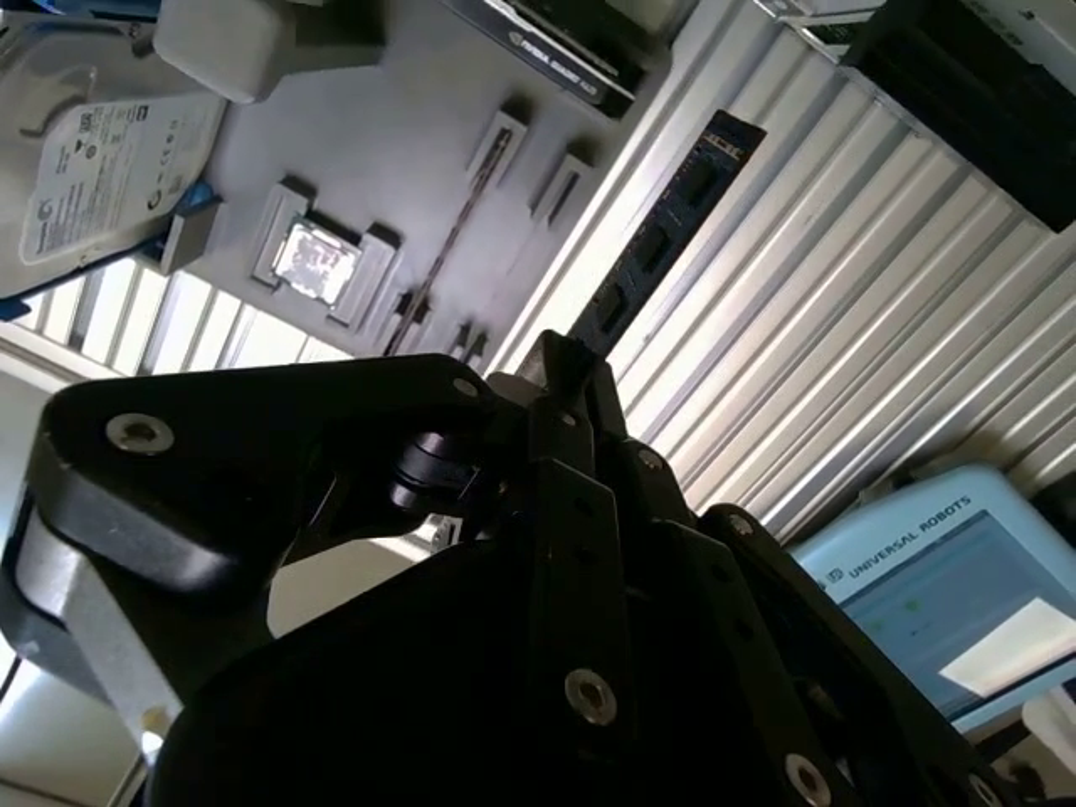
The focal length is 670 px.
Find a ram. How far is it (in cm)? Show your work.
Location: (671, 219)
Edge pixels: (587, 345), (742, 121)
Apparent span = √((742 - 587)² + (345 - 121)²) = 272 px
True span ≈ 5.7 cm
Depth = focal length · true span / apparent span = 670 · 5.7 / 272 = 14.0 cm
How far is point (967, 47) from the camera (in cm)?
16.6
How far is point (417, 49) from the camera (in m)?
0.297
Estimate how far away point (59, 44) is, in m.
0.192
